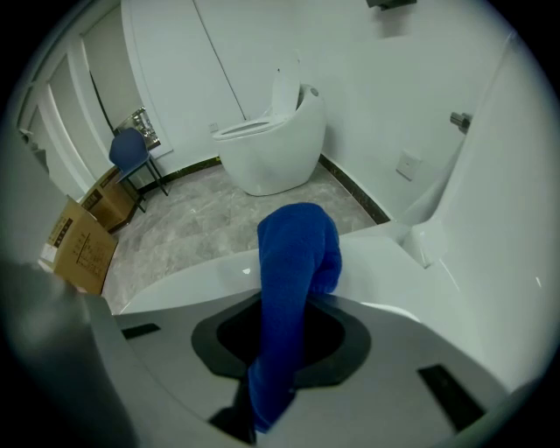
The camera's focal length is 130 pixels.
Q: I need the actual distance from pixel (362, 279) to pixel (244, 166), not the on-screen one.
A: about 29.0 inches
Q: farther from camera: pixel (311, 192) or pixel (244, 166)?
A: pixel (311, 192)
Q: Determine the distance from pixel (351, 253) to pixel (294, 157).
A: about 27.7 inches
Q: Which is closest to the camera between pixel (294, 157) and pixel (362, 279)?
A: pixel (362, 279)
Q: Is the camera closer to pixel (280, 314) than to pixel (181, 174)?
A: yes
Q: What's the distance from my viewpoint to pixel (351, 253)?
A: about 4.3 inches
